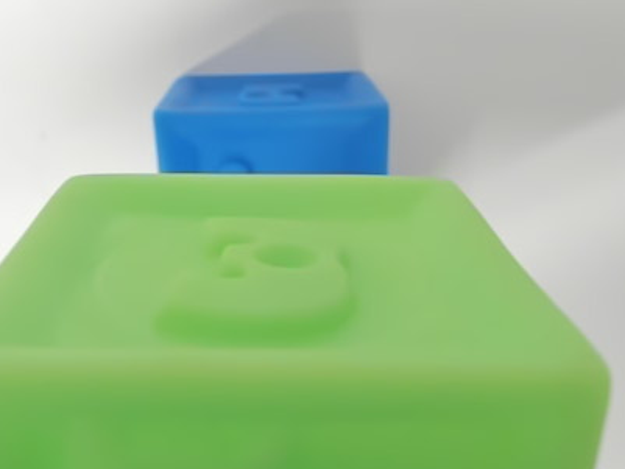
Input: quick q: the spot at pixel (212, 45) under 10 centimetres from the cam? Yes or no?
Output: No.
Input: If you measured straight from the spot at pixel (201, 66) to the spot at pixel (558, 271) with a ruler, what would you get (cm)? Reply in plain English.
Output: Around 12.3 centimetres.
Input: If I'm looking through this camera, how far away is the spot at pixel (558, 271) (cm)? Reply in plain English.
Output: Around 24.4 centimetres.
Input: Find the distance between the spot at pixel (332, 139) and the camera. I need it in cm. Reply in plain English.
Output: Close to 17.7 centimetres.
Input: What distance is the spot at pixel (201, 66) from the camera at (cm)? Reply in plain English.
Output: Close to 21.9 centimetres.
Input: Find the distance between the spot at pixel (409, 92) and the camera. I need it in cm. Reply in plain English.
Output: Maybe 22.4 centimetres.
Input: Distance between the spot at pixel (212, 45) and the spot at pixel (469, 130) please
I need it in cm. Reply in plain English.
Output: roughly 7.7 centimetres
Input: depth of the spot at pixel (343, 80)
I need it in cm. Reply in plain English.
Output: About 21.5 centimetres from the camera.
